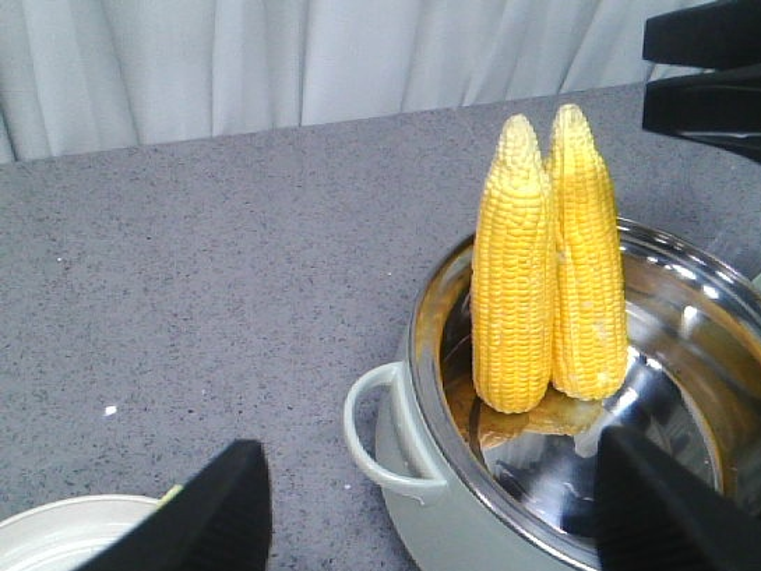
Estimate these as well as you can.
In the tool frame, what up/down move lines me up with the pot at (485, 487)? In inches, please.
down: 4.6
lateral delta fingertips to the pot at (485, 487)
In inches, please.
right: 1.0
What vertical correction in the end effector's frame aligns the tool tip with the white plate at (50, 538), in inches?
down: 7.1
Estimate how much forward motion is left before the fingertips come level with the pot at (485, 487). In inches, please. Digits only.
6.1
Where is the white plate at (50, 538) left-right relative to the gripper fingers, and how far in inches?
left: 7.9
